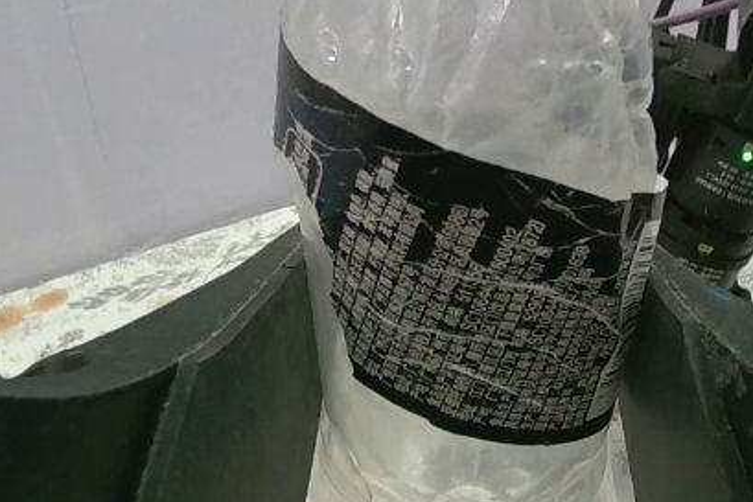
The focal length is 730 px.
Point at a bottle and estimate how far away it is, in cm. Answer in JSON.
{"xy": [466, 67], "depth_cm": 8.5}
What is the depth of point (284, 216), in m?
0.735
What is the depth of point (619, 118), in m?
0.094
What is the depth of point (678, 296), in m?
0.100
